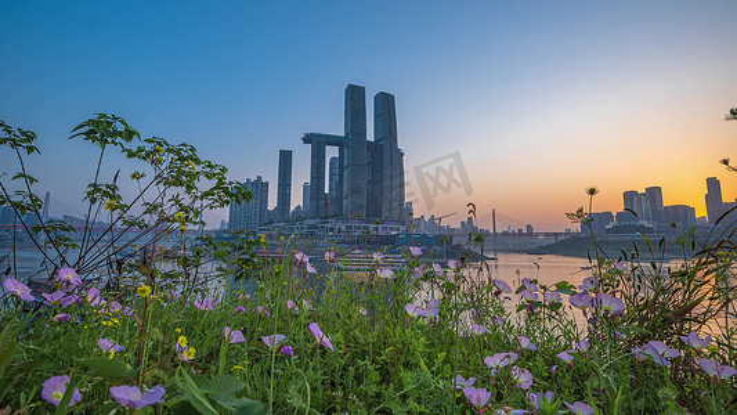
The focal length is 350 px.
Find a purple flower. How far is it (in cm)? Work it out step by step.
Position in the image: (136, 396)
Opposite edges: (111, 394), (162, 397)
Apparent size = √((162 − 111)² + (397 − 394)²) = 51 px
Physical size ≈ 5.2 cm
Depth = focal length × physical size / apparent size = 350 × 5.2 / 51 = 35.7 cm
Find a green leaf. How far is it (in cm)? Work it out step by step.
Position in the image: (105, 367)
Opposite edges: (80, 364), (130, 370)
Apparent size = √((130 − 80)² + (370 − 364)²) = 50 px
Physical size ≈ 5.0 cm
Depth = focal length × physical size / apparent size = 350 × 5.0 / 50 = 35.0 cm
